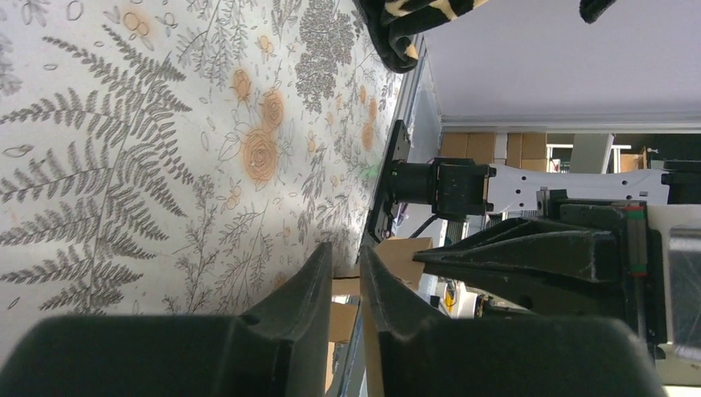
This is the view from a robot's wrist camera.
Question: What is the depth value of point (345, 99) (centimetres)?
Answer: about 41.4 cm

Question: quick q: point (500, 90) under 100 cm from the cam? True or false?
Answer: true

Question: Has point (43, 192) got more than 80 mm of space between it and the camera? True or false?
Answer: true

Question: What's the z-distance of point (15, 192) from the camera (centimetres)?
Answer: about 14.8 cm

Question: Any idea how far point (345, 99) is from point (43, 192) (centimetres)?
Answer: about 31.1 cm

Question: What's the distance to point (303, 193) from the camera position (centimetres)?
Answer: about 34.9 cm

